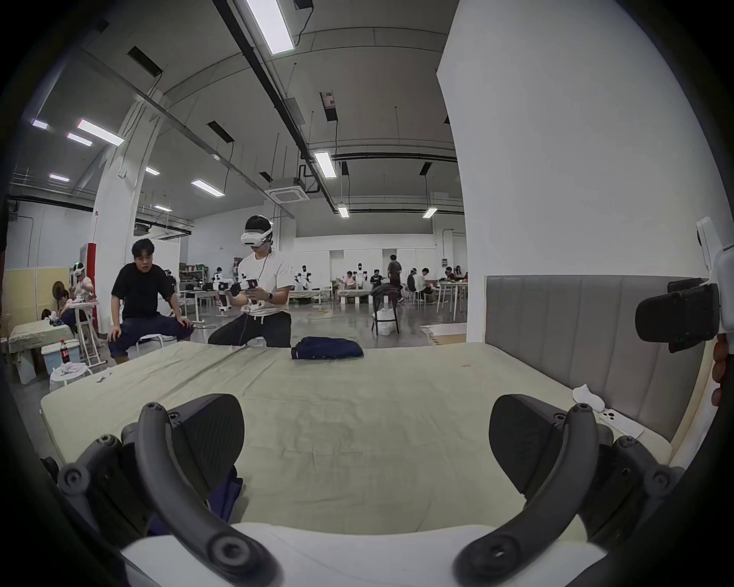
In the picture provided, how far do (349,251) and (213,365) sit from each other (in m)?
7.79

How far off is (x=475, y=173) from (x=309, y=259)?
302.33 inches

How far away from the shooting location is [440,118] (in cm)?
442.5

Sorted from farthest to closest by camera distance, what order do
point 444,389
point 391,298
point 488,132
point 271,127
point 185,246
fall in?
1. point 185,246
2. point 271,127
3. point 391,298
4. point 488,132
5. point 444,389

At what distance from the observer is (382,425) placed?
48.1 cm

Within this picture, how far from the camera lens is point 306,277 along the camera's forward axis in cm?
832.2

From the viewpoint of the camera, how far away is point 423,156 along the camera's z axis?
4260 mm

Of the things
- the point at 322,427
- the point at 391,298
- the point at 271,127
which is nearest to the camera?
the point at 322,427

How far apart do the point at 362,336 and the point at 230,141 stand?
675.5 centimetres

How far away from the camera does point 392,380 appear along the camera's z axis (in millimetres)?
749

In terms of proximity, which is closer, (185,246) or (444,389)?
(444,389)

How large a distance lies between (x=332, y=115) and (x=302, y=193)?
2.35 meters

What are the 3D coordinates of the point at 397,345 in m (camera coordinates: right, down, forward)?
(0.399, 0.675, 2.812)

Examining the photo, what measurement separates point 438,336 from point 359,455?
2811 mm

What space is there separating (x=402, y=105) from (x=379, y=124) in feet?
3.09

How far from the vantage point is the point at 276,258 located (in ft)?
4.71

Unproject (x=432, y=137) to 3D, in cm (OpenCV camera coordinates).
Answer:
(195.9, -470.1, 520.7)

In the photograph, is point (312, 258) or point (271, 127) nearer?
point (271, 127)

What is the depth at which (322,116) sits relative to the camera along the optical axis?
4.47 meters

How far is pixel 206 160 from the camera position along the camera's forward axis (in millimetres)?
4983

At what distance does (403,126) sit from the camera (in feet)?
16.01

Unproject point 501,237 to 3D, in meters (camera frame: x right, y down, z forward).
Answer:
(0.790, -0.335, 1.099)

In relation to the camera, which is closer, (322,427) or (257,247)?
(322,427)
